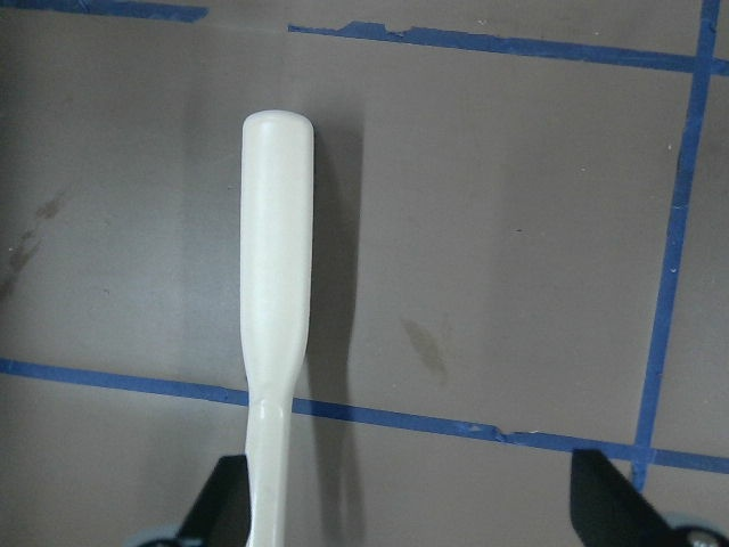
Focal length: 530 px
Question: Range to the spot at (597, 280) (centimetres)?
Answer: 32.6 cm.

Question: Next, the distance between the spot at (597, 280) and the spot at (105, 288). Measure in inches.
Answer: 12.4 in.

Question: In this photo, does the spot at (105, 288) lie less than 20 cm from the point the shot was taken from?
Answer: No.

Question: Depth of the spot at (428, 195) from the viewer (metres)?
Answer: 0.330 m.

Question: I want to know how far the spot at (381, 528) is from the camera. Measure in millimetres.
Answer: 348 mm.

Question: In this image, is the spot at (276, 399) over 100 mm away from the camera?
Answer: Yes.

